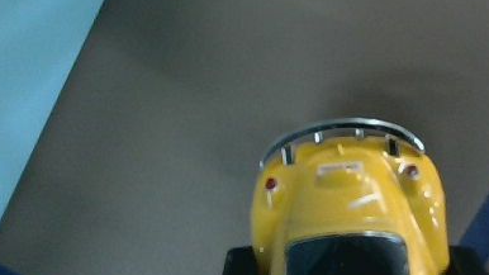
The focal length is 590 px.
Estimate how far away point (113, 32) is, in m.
0.172
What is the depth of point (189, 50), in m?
0.170
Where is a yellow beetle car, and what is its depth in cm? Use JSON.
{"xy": [347, 212], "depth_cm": 13.2}
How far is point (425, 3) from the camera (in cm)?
16.1
